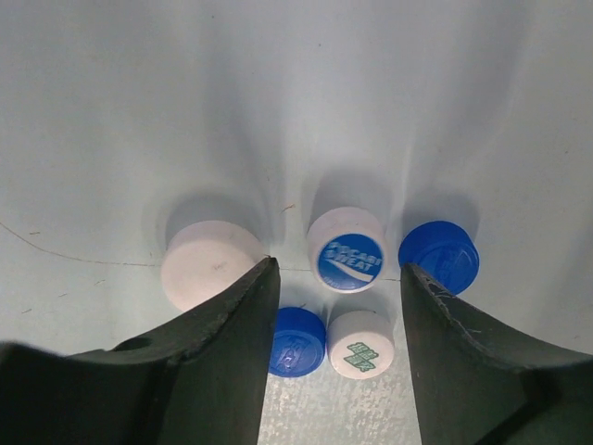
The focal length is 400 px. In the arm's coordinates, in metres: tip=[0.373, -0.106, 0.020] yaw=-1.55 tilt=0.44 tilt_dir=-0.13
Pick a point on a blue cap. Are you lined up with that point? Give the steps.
Blue cap: at (436, 247)
Spot straight below the gripper: (336, 270)
Gap right in the picture ≈ 0.037 m
Gap up in the picture ≈ 0.008 m
Picture right, in the arm's axes = (cos(yaw), sin(yaw)) = (cos(-1.55), sin(-1.55)) = (0.021, -1.000)
Picture up, in the arm's axes = (-sin(yaw), cos(yaw)) = (1.000, 0.021)
Move = gap right × picture right + gap up × picture up = 0.037 × (0.021, -1.000) + 0.008 × (1.000, 0.021) = (0.009, -0.037) m
New position = tip + move = (0.373, -0.106) + (0.009, -0.037) = (0.382, -0.143) m
Length of the move = √(0.009² + (-0.037)²) = 0.038 m
Lined up (within 0.02 m)? 0.038 ≥ 0.02, so no
